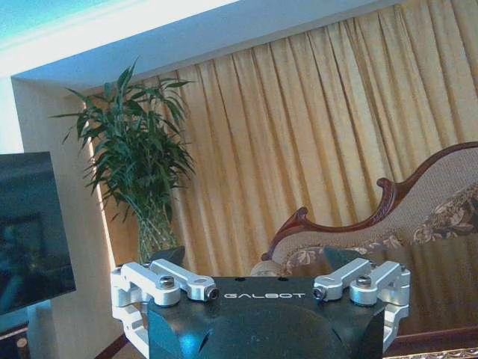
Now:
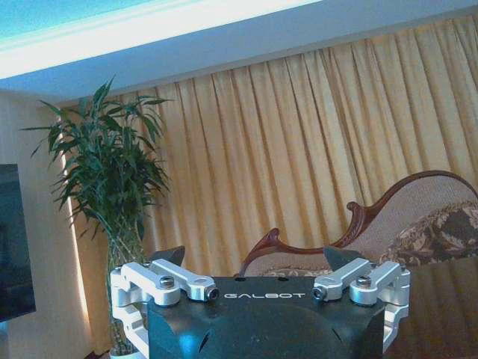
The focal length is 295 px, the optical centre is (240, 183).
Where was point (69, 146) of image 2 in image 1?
[97, 132]
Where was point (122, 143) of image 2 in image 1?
[146, 127]
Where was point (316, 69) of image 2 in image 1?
[340, 42]
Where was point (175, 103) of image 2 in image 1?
[196, 85]
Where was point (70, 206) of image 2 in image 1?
[99, 192]
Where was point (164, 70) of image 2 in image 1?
[185, 52]
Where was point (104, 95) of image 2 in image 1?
[127, 80]
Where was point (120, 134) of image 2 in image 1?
[145, 118]
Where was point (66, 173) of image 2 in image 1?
[95, 159]
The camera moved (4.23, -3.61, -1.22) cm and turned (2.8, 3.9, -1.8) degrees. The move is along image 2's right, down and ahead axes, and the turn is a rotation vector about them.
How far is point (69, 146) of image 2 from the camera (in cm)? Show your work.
Same point in image 1: (97, 132)
Lens distortion: small
With the camera's turn undone = (97, 132) rotated by (-2.8, -3.9, 1.8) degrees = (74, 140)
Parallax in y = 140 − 146 = -6 px, too small to triangulate
Depth by eye ≈ 188.4 cm
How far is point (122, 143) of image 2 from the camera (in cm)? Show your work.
Same point in image 1: (146, 127)
Lens distortion: small
With the camera's turn undone = (146, 127) rotated by (-2.8, -3.9, 1.8) degrees = (126, 137)
Parallax in y = 137 − 143 = -6 px, too small to triangulate
Depth by eye ≈ 209.5 cm
